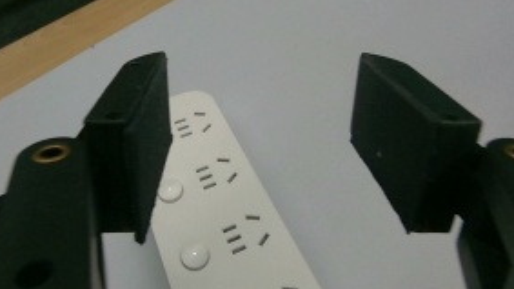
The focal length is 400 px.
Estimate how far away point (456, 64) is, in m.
0.339
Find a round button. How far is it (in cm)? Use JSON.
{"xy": [195, 253], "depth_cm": 20.5}
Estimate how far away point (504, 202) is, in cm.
6.3
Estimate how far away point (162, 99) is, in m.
0.104
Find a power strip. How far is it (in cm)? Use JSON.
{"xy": [240, 277], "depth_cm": 19.8}
